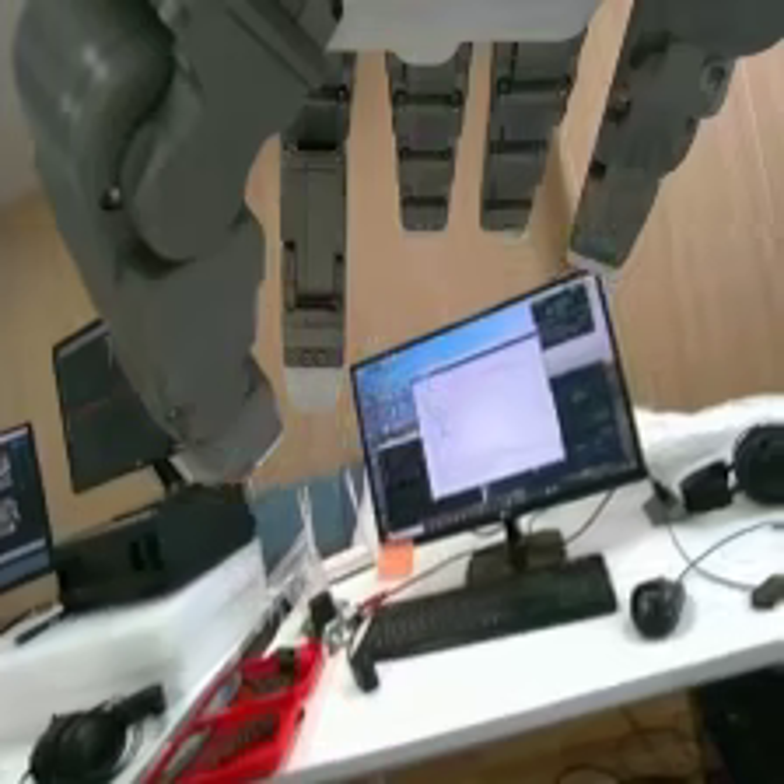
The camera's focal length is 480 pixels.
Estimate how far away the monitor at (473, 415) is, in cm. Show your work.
Actual span ≈ 52.3 cm
Edge pixels: (367, 445), (620, 375)
Span in the image = √((620 - 367)² + (445 - 375)²) = 263 px
Distance = focal length · actual span / span in the image = 480 · 52.3 / 263 = 95.5 cm
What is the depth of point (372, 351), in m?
2.766
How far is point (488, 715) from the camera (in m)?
0.605
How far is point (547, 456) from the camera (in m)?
0.940
